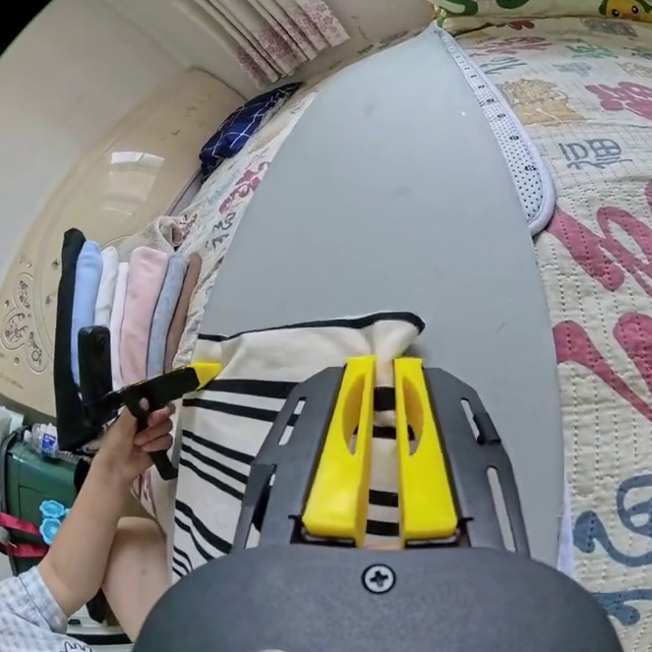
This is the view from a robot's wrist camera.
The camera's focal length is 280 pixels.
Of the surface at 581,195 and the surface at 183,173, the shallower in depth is the surface at 581,195.
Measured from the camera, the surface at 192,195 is 154cm away.
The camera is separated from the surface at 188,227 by 110cm.
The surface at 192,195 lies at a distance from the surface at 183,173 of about 18cm.
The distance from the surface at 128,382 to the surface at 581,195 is 85cm.
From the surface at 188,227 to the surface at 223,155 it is 61cm.
